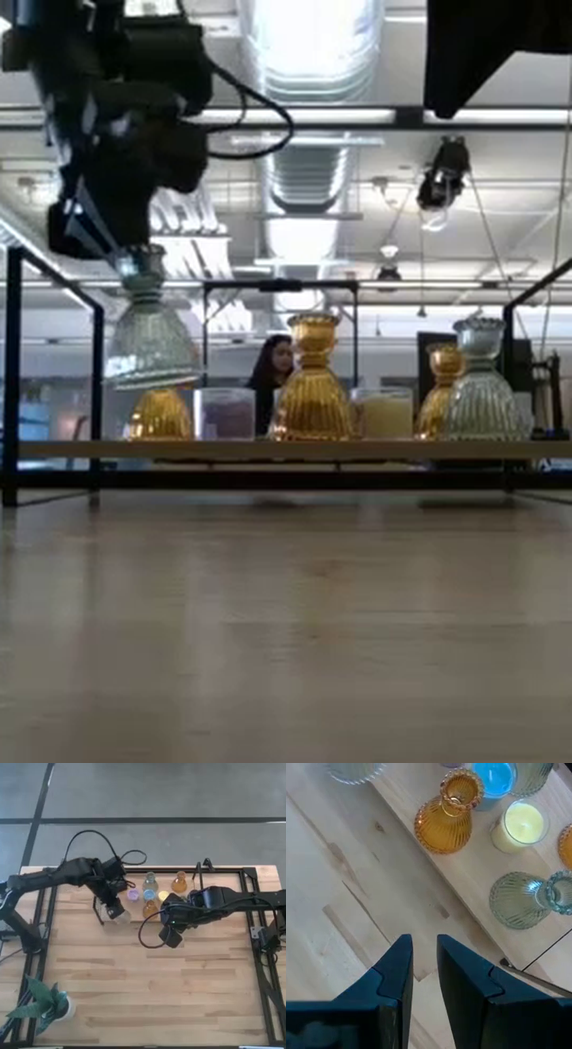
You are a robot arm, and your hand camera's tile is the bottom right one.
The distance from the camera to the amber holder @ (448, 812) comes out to 0.251 meters.
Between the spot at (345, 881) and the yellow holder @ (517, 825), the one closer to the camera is the yellow holder @ (517, 825).
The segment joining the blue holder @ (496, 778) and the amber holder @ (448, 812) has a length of 0.082 meters.
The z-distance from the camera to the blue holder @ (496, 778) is 0.287 meters.
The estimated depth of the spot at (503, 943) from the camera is 0.313 meters.
